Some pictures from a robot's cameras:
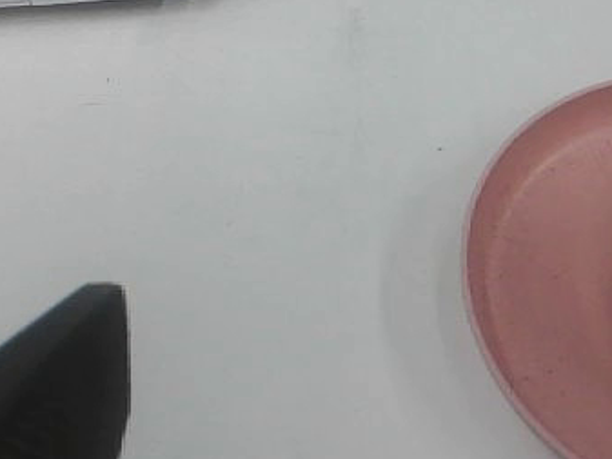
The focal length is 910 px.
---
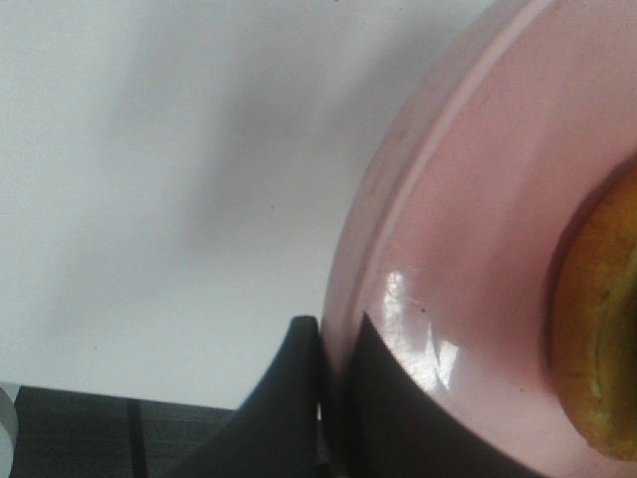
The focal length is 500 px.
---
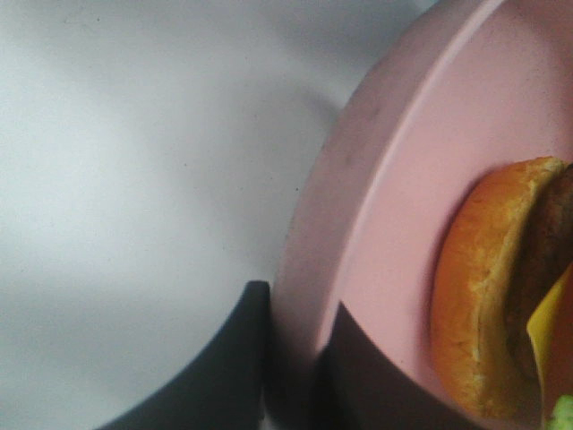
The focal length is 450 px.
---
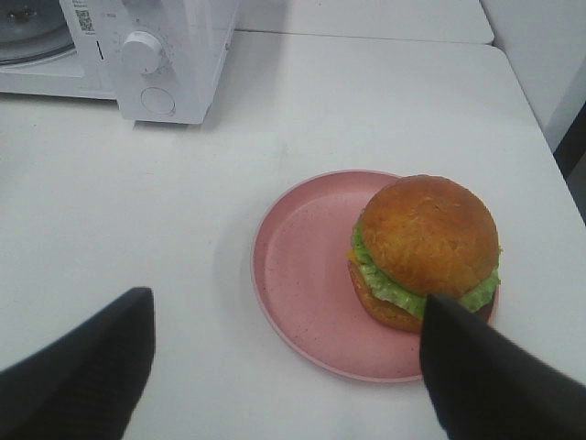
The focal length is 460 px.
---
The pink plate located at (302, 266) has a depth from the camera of 407mm.
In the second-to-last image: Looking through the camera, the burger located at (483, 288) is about 134mm away.
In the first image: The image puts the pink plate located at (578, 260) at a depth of 389mm.
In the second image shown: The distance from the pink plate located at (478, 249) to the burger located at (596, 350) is 45mm.
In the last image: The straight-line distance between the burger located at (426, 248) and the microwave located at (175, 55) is 299mm.
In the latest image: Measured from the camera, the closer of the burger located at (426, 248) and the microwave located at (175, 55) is the burger.
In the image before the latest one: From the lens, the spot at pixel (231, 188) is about 239mm away.
